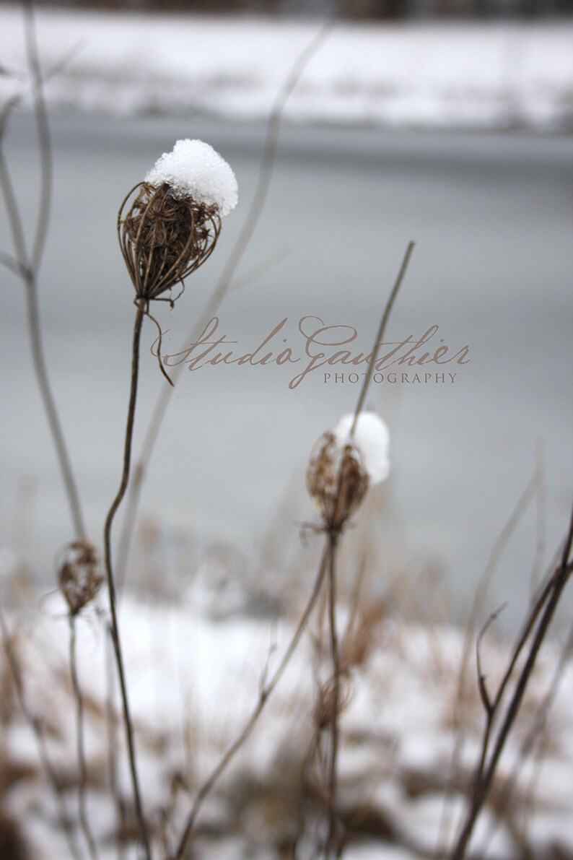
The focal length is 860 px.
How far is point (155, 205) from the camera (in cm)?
26.9
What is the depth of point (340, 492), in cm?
32.1
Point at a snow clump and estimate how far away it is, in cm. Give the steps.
Position in the image: (197, 175)
Edges: (158, 158), (236, 193)
Apparent size = sqrt((236 - 158)^2 + (193 - 158)^2) = 85 px
Actual size: about 2.7 cm
Depth = focal length * actual size / apparent size = 860 * 2.7 / 85 = 27.3 cm
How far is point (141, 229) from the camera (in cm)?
27.0
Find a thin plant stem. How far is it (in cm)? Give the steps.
Position in the image: (220, 288)
Edges: (121, 585), (327, 22)
Apparent size = sqrt((327 - 121)^2 + (585 - 22)^2) = 600 px
Actual size: about 31.5 cm
Depth = focal length * actual size / apparent size = 860 * 31.5 / 600 = 45.1 cm
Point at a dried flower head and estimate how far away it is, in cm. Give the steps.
Position in the image: (175, 216)
Edges: (136, 297), (211, 147)
Apparent size = sqrt((211 - 136)^2 + (297 - 147)^2) = 168 px
Actual size: about 5.3 cm
Depth = focal length * actual size / apparent size = 860 * 5.3 / 168 = 27.1 cm
